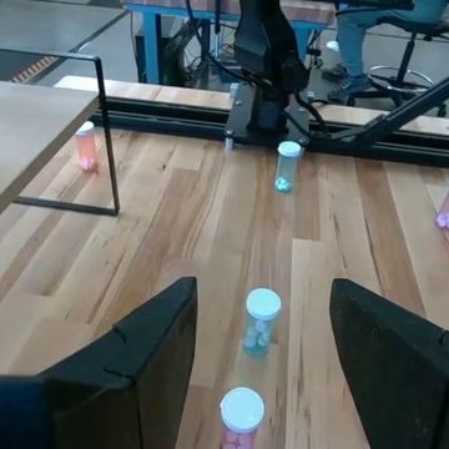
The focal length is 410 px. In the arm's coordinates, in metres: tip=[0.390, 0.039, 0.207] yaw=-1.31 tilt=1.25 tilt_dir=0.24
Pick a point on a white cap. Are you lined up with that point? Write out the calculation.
White cap: pixel (241, 403)
Where the gripper would land if it went straight down: below the picture
Offset right in the picture ~ 0.002 m
Offset up in the picture ~ 0.053 m
Picture right, in the arm's axes = (cos(yaw), sin(yaw)) = (cos(-1.31), sin(-1.31)) = (0.258, -0.966)
Picture up, in the arm's axes = (-sin(yaw), cos(yaw)) = (0.966, 0.258)
Move = offset right * picture right + offset up * picture up = 0.002 * (0.258, -0.966) + 0.053 * (0.966, 0.258) = (0.052, 0.012) m
New position = tip + move = (0.390, 0.039) + (0.052, 0.012) = (0.442, 0.051) m
Distance to move = sqrt(0.052**2 + 0.012**2) = 0.053 m
Lined up (within 0.02 m)? 0.053 >= 0.02, so no
